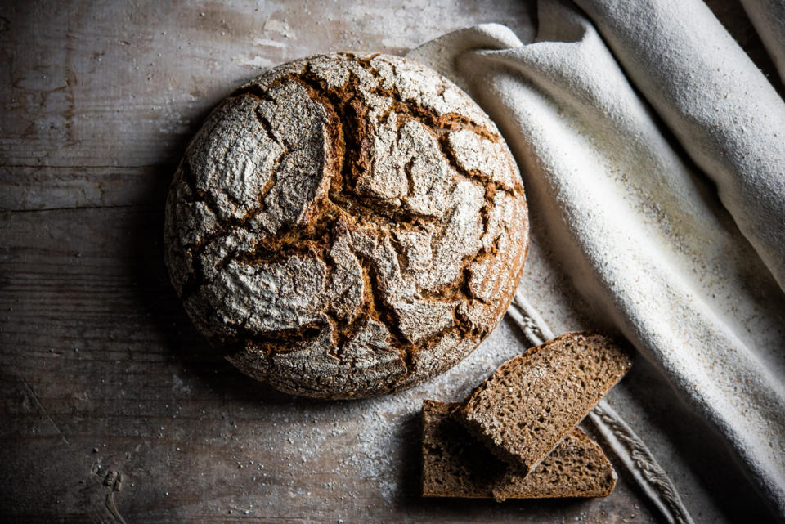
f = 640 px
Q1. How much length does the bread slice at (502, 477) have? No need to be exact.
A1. close to 13 cm

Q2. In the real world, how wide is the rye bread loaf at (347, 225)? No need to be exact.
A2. It's about 21 cm across.

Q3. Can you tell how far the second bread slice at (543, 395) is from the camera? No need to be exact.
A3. Looks like 42 cm.

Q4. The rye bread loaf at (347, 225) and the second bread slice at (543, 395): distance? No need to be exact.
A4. It comes to 18 cm.

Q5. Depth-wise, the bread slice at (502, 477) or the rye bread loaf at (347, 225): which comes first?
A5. The rye bread loaf.

